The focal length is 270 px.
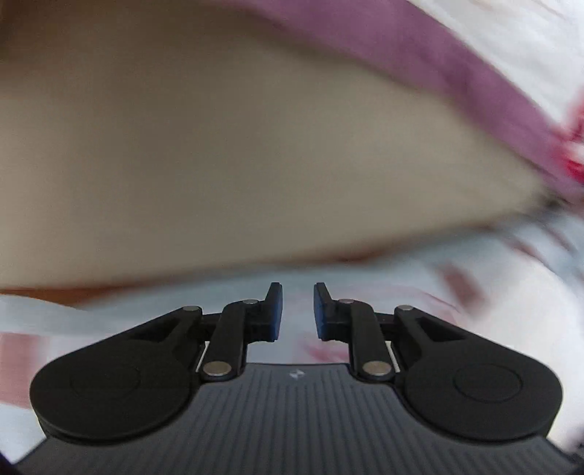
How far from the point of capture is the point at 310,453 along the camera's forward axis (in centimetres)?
4.1

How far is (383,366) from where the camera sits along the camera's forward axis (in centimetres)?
6.6

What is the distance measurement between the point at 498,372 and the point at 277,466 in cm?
6.2

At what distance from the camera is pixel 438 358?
0.064m

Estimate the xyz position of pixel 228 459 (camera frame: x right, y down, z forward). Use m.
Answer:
(-0.013, 0.044, 0.039)

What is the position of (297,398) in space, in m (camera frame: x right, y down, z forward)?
(0.001, 0.038, 0.056)

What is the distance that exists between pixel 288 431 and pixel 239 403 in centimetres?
1.4

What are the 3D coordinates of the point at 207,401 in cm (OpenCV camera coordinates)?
(-2.0, 3.9, 5.4)

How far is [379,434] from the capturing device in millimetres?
44

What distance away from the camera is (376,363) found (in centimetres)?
6.8

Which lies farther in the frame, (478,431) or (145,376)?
(145,376)

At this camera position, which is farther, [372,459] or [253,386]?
[253,386]

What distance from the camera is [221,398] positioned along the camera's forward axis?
2.17 inches

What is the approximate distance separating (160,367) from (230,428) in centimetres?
2.8

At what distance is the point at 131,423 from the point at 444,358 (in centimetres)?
8.3

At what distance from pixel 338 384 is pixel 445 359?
0.032 metres

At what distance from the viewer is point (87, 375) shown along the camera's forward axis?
2.04 inches

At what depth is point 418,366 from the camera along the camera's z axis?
6.2cm

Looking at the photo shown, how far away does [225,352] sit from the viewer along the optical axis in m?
0.075
